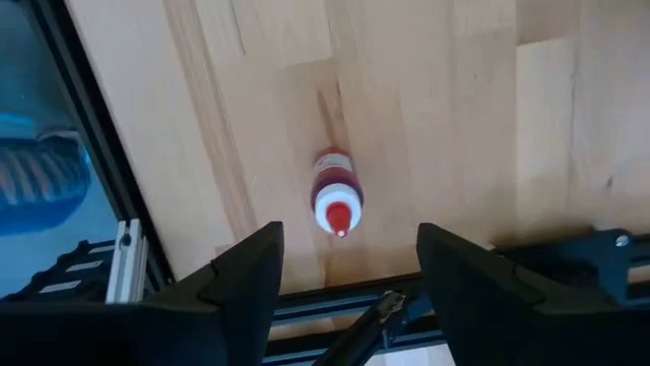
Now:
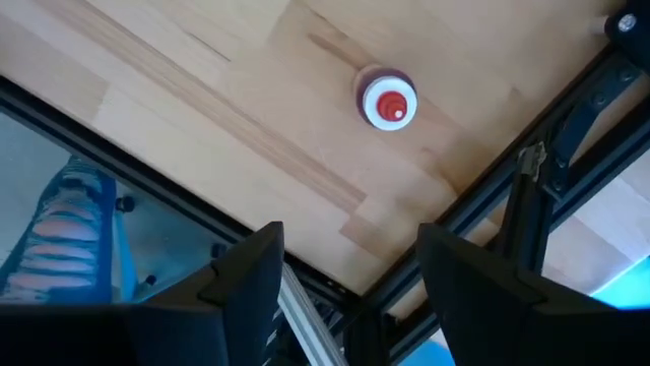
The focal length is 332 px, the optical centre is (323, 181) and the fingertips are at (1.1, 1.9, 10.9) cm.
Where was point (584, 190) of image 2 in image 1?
[406, 342]
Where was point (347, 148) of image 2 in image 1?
[276, 195]
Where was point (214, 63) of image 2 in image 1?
[230, 44]
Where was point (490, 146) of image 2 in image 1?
[370, 270]
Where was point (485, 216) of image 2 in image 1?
[331, 316]
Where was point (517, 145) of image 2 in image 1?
[388, 283]
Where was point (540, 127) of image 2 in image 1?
[409, 283]
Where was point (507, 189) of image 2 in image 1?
[360, 309]
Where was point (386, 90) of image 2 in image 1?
[344, 202]
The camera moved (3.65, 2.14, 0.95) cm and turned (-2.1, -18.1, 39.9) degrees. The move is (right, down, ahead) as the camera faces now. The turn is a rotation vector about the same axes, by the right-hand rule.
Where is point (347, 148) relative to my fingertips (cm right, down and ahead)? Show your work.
In image 1: (276, 195)
Lens distortion: small
Corrected for the turn = (276, 195) rotated by (2.1, 18.1, -39.9) degrees = (389, 175)
Shift in x = 389 - 347 = 42 px
Pixels from centre = 389 - 323 = 66 px
Depth = (focal length * move right - pixels from centre * move ahead) / shift = (332 * 3.65 - 66 * 0.95) / 42 = (1211.8 - 62.7) / 42 = 1149.1 / 42 = 27.4 cm
Right of the camera = (x - centre x) * depth / focal length = (347 - 323) * 27.4 / 332 = 2.0 cm
Down from the camera = (y - centre y) * depth / focal length = (148 - 181) * 27.4 / 332 = -2.7 cm
Offset = (right, down, depth) - fingertips = (2.0, -2.7, 27.4) - (1.1, 1.9, 10.9) = (0.9, -4.6, 16.5) cm
Is that point where the fingertips would close? no
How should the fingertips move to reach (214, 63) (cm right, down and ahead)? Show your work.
In image 1: (230, 44)
Lens distortion: small
Corrected for the turn = (230, 44) rotated by (2.1, 18.1, -39.9) degrees = (264, 94)
Shift in x = 264 - 214 = 50 px
Pixels from centre = 264 - 323 = -59 px
Depth = (focal length * move right - pixels from centre * move ahead) / shift = (332 * 3.65 - (-59) * 0.95) / 50 = (1211.8 - (-56.05)) / 50 = 1267.85 / 50 = 25.4 cm
Right of the camera = (x - centre x) * depth / focal length = (214 - 323) * 25.4 / 332 = -8.3 cm
Down from the camera = (y - centre y) * depth / focal length = (63 - 181) * 25.4 / 332 = -9.0 cm
Offset = (right, down, depth) - fingertips = (-8.3, -9.0, 25.4) - (1.1, 1.9, 10.9) = (-9.4, -10.9, 14.5) cm
Is that point where the fingertips would close? no
